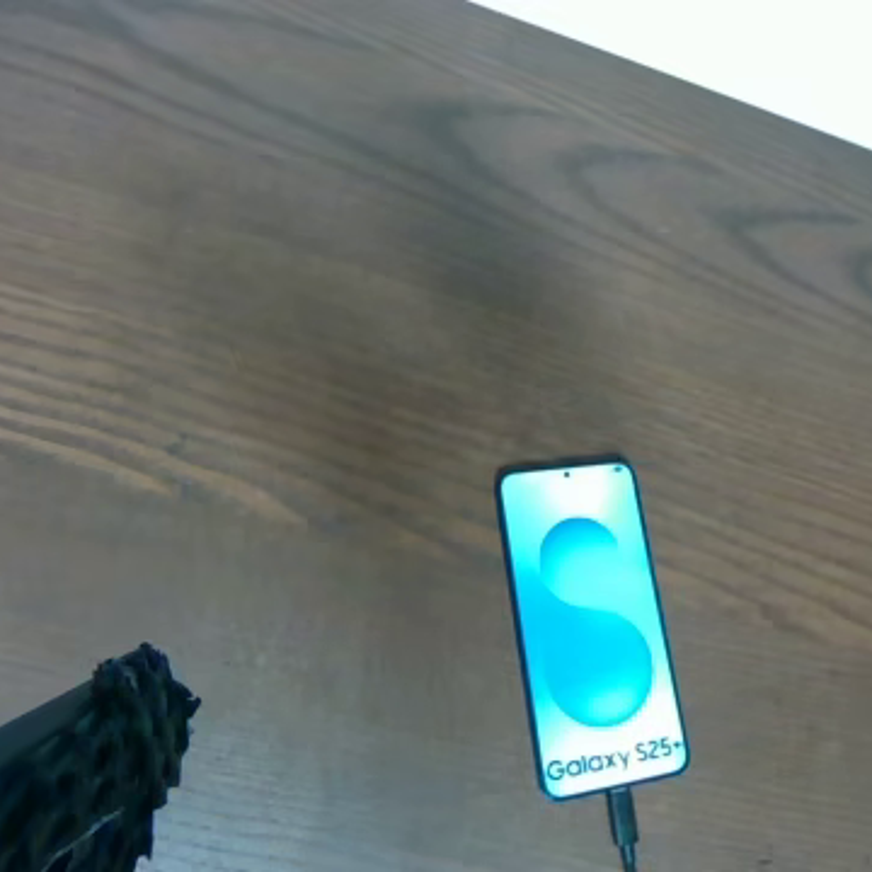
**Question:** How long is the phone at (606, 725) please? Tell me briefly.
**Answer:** 15.8 centimeters or so.

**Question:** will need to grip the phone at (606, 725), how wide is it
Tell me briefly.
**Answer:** Around 7.5 centimeters across.

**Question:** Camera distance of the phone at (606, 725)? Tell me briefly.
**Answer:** About 37.6 centimeters from the camera.

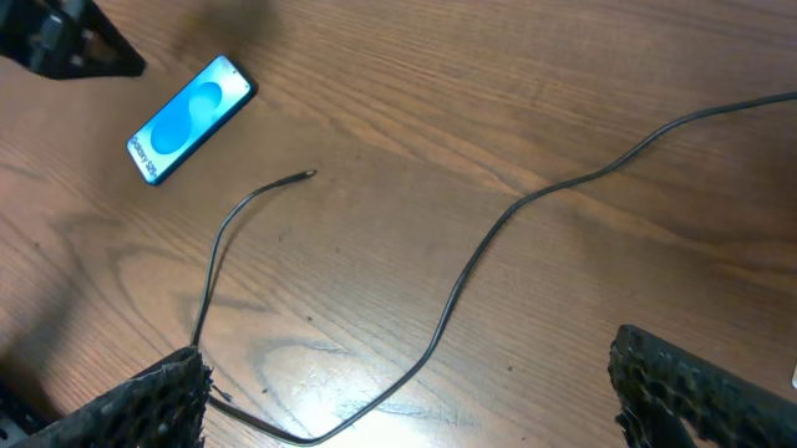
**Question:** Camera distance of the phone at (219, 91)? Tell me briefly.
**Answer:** About 44.0 centimeters from the camera.

